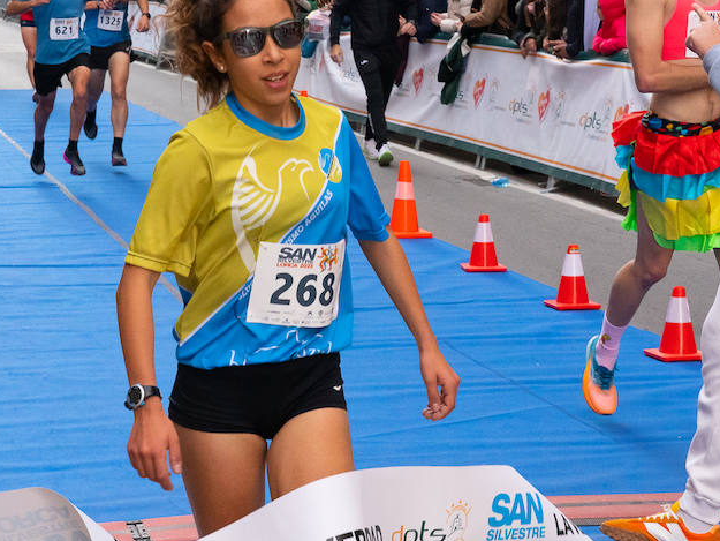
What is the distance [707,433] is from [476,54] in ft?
39.6

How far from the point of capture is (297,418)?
11.8 ft

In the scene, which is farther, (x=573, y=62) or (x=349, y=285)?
(x=573, y=62)

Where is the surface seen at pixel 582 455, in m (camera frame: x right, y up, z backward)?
(0.84, -0.70, -6.72)

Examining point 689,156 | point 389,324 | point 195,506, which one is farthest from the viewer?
point 389,324

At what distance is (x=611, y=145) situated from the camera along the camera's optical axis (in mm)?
13774

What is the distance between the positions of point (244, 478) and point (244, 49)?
866mm

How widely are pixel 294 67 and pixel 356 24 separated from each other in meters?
13.5

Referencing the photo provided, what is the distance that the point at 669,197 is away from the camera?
672 centimetres

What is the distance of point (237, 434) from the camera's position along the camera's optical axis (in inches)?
141

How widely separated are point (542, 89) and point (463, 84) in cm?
208

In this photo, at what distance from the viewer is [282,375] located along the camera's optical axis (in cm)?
361

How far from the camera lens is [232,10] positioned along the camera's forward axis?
3.57 m

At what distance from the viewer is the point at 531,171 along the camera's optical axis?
1591 cm

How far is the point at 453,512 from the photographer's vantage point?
335 centimetres

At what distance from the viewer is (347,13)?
16998 millimetres

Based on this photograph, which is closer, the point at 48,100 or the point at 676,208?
the point at 676,208

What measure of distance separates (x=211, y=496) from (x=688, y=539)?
230cm

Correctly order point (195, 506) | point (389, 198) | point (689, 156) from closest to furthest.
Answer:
point (195, 506)
point (689, 156)
point (389, 198)

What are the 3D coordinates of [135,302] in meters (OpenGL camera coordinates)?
(-0.45, -0.06, -3.53)

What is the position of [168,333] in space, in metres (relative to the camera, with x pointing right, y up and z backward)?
(-0.98, -0.32, -8.99)

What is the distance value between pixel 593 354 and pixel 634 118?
3.48 feet

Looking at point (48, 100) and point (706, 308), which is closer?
point (706, 308)
